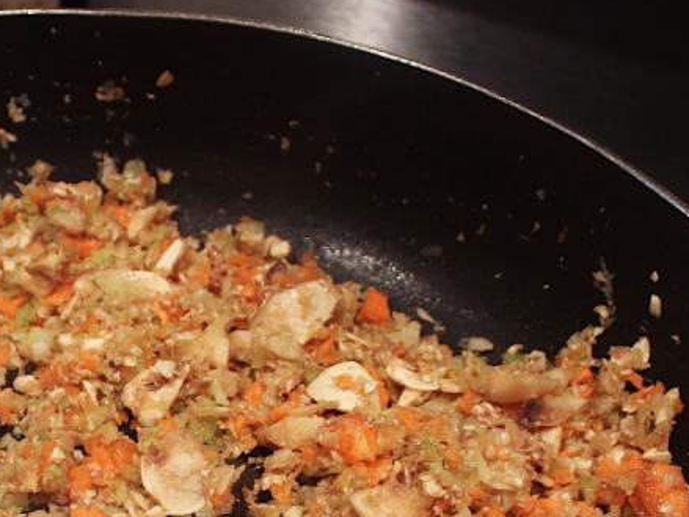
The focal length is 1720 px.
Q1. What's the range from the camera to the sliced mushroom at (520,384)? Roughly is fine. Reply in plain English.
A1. The distance between the lens and the sliced mushroom at (520,384) is 41 centimetres.

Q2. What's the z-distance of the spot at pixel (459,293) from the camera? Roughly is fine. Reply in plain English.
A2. Measured from the camera, the spot at pixel (459,293) is 43 centimetres away.

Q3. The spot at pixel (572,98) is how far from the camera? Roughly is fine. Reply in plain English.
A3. The camera sees the spot at pixel (572,98) at a depth of 46 centimetres.

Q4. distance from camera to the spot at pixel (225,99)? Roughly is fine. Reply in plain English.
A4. Relative to the camera, the spot at pixel (225,99) sits at a depth of 44 centimetres.

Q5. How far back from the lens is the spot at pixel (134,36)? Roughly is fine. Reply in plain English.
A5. Relative to the camera, the spot at pixel (134,36) sits at a depth of 43 centimetres.

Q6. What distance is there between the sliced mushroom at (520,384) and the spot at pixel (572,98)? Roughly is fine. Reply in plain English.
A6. Measured in 3D, the distance from the sliced mushroom at (520,384) to the spot at pixel (572,98) is 10 centimetres.

